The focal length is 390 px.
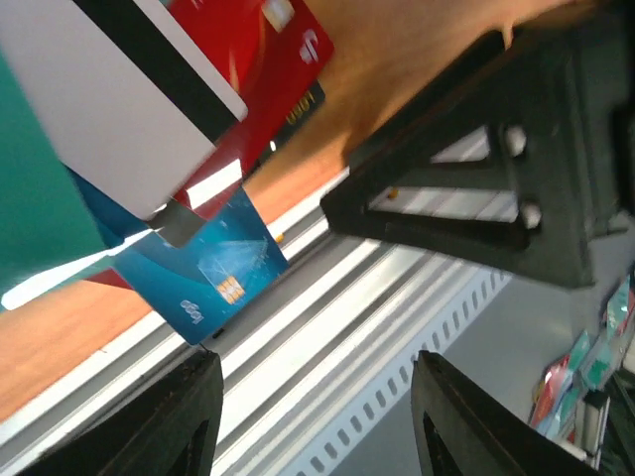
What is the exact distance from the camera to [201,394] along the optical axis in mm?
86

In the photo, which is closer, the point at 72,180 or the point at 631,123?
the point at 631,123

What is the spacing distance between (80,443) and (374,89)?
16.3 cm

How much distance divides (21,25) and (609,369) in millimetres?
796

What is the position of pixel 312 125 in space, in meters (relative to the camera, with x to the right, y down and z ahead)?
(-0.001, -0.045, 0.159)

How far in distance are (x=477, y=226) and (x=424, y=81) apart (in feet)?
0.332

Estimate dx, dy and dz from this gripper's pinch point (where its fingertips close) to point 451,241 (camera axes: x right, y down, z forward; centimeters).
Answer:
(4.1, -3.2, 2.2)

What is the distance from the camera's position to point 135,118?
119 millimetres

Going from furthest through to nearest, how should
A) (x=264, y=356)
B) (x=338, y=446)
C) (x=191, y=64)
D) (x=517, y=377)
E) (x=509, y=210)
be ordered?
(x=517, y=377) > (x=509, y=210) > (x=338, y=446) > (x=264, y=356) > (x=191, y=64)

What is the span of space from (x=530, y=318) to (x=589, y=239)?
0.308 meters

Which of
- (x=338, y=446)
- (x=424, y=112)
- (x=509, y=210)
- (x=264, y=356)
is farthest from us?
(x=509, y=210)

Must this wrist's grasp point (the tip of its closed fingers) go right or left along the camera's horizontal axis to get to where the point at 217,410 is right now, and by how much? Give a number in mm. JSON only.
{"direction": "left", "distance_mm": 25}

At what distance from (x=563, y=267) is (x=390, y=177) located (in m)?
0.052

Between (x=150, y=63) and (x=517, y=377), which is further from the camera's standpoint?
(x=517, y=377)

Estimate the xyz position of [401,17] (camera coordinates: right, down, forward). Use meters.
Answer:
(0.038, -0.095, 0.169)

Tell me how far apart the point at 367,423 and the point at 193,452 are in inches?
7.47

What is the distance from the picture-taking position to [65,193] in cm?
11.3

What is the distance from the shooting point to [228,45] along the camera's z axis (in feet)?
0.420

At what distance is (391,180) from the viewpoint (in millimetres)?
117

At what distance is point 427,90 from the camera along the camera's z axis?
15.2cm

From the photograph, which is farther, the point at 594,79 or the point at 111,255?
the point at 111,255

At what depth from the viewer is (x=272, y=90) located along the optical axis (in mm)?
142

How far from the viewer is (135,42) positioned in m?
0.112

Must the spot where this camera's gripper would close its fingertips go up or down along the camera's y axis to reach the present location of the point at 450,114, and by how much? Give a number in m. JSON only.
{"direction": "up", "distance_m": 0.064}

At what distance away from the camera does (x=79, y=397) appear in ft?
0.506

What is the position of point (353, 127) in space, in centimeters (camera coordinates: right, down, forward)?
(1.8, -4.8, 17.3)

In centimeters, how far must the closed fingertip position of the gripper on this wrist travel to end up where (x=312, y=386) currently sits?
12.1
